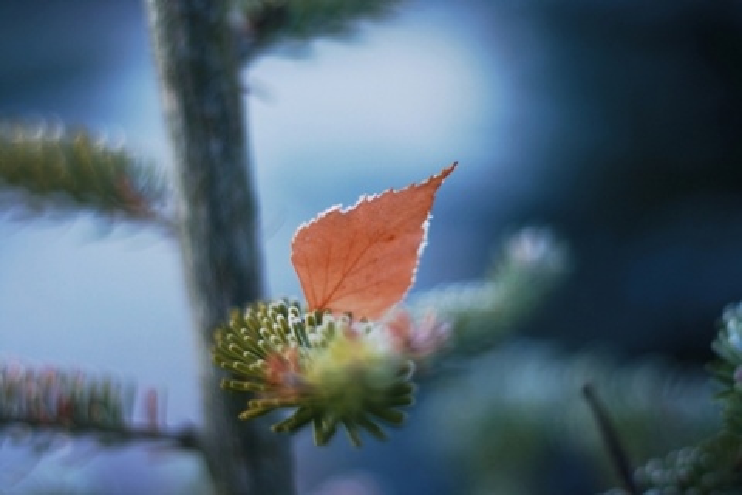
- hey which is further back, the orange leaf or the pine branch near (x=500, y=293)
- Farther: the pine branch
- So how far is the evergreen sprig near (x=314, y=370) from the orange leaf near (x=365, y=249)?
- Just about 0.039 m.
